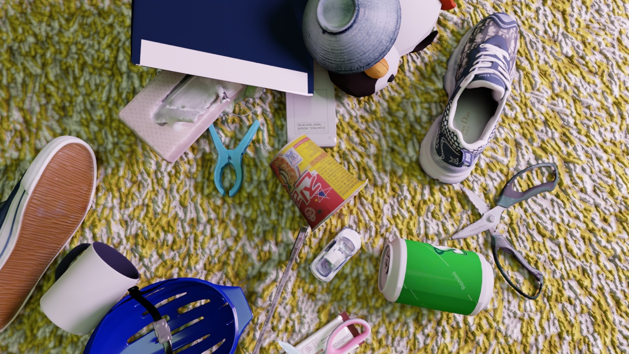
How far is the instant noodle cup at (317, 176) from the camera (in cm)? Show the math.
Edges: (286, 144), (340, 208)
Actual size across the view ≈ 11.7 cm
Size in the image = sqrt((340 - 286)^2 + (208 - 144)^2) = 84 px
Focal length ≈ 450 px
Distance from the camera = focal length * actual size / size in the image = 450 * 11.7 / 84 = 62.7 cm
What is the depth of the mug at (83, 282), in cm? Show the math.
Edges: (119, 251), (52, 322)
Actual size across the view ≈ 13.3 cm
Size in the image = sqrt((119 - 52)^2 + (322 - 251)^2) = 98 px
Distance from the camera = focal length * actual size / size in the image = 450 * 13.3 / 98 = 61.1 cm
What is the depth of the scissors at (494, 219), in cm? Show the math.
Edges: (534, 164), (534, 299)
Actual size across the view ≈ 20.2 cm
Size in the image = 299 - 164 = 135 px
Distance from the camera = focal length * actual size / size in the image = 450 * 20.2 / 135 = 67.3 cm
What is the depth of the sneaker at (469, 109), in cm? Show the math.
Edges: (499, 12), (444, 182)
Actual size across the view ≈ 25.1 cm
Size in the image = sqrt((499 - 444)^2 + (182 - 12)^2) = 179 px
Distance from the camera = focal length * actual size / size in the image = 450 * 25.1 / 179 = 63.1 cm
